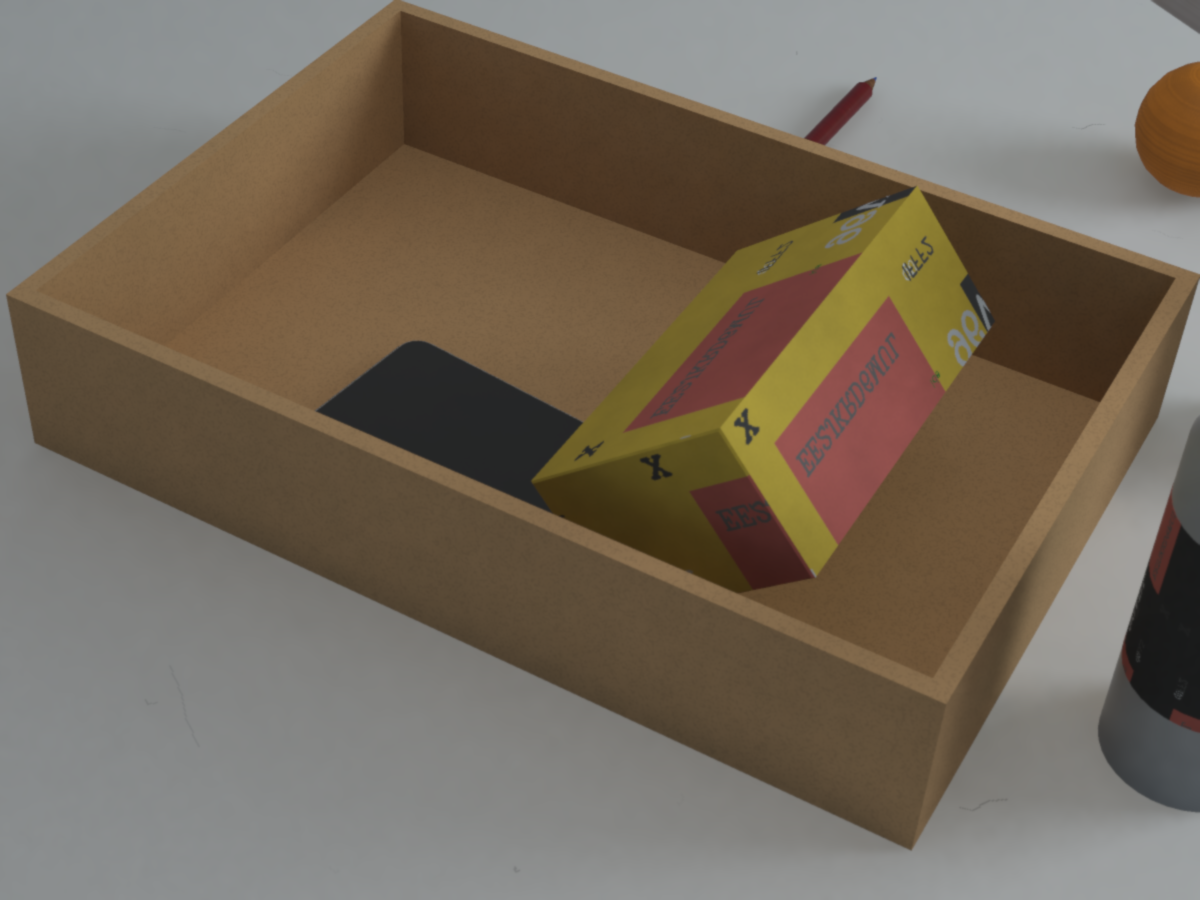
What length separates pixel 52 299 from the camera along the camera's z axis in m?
0.767

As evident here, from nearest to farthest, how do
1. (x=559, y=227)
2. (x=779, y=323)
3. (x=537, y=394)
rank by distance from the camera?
1. (x=779, y=323)
2. (x=537, y=394)
3. (x=559, y=227)

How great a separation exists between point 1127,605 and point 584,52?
1.422 ft

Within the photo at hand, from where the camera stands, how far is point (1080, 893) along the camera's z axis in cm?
67.9

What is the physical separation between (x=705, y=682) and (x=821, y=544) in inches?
2.40

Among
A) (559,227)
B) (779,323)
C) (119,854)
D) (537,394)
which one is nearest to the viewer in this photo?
(119,854)

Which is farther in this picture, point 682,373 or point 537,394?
point 537,394

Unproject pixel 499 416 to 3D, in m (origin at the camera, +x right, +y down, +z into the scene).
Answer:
(-0.040, -0.013, 0.825)

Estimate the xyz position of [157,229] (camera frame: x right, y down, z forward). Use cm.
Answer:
(-17.8, -8.9, 82.6)

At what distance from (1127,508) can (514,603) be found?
0.854 feet

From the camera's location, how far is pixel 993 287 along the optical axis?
0.854m

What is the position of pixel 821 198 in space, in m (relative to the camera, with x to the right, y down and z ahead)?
(0.094, -0.107, 0.872)

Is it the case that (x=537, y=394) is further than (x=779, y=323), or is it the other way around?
(x=537, y=394)

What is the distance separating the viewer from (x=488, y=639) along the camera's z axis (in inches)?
29.16

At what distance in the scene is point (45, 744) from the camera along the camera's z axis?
70.7 cm

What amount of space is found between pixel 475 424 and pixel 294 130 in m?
0.167

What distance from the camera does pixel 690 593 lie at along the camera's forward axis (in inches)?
26.35

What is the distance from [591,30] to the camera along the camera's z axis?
1.069 m

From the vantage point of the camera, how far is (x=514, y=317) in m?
0.886

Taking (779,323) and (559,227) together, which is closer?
(779,323)

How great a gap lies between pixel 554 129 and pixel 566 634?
0.972ft

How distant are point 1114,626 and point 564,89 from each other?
33.7cm

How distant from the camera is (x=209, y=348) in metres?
0.862
